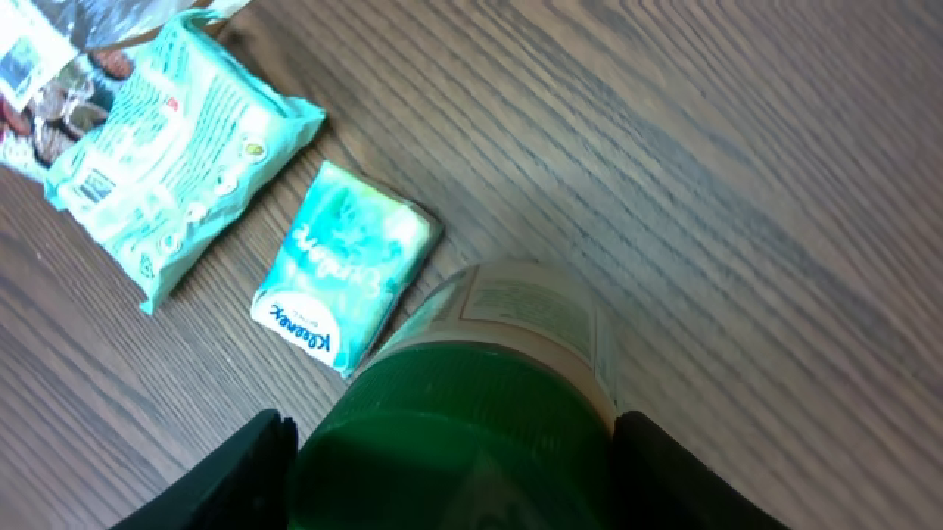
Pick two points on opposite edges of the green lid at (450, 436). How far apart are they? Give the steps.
Real size ≈ 5.4 cm
Edges: (311, 436), (609, 436)
Size in pixels = 609 - 311 = 298 px
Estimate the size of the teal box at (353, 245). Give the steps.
Real size ≈ 7.2 cm
Edges: (296, 345), (385, 191)
Size in pixels = sqrt((385 - 296)^2 + (345 - 191)^2) = 178 px
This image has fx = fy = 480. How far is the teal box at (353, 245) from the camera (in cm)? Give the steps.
Depth = focal length * real size / size in pixels = 480 * 7.2 / 178 = 19.4 cm
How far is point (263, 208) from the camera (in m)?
0.222
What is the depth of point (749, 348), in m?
0.198
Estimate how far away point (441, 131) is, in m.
0.210
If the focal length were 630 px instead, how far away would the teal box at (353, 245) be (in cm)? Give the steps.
Depth = focal length * real size / size in pixels = 630 * 7.2 / 178 = 25.5 cm
